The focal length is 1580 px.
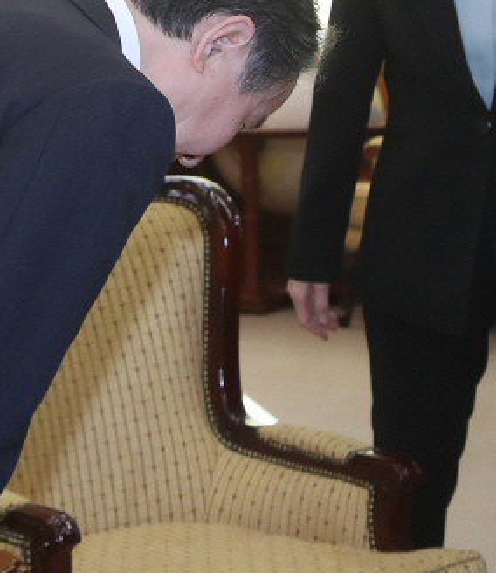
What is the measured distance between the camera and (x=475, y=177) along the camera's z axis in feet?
8.47

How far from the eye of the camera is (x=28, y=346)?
1261mm

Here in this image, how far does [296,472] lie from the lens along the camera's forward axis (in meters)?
2.86

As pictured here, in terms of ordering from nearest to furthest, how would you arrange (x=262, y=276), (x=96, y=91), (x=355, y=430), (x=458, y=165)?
(x=96, y=91) < (x=458, y=165) < (x=355, y=430) < (x=262, y=276)

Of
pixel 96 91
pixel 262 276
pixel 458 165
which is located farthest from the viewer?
pixel 262 276

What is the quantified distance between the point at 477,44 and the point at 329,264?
18.6 inches

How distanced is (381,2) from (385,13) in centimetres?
2

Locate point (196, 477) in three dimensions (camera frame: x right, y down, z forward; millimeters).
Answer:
(-97, 356, 2968)

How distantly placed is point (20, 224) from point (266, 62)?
0.38 m

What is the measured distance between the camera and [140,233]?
9.84 ft

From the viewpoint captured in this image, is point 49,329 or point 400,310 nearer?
point 49,329

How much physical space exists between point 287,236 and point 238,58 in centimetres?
531

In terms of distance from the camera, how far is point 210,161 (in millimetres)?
6874

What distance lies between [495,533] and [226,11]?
9.82ft

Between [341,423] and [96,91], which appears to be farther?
[341,423]

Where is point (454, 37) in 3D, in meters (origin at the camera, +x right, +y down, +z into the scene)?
(0.33, -0.40, 2.56)

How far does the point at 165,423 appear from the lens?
9.75 feet

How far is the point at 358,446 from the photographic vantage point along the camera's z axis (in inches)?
109

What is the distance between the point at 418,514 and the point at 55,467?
26.2 inches

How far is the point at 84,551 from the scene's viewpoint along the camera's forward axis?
9.13 feet

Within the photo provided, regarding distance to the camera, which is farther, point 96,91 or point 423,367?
point 423,367

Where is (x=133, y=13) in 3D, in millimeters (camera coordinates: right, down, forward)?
(-109, -261, 1501)

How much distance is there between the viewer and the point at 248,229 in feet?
21.4
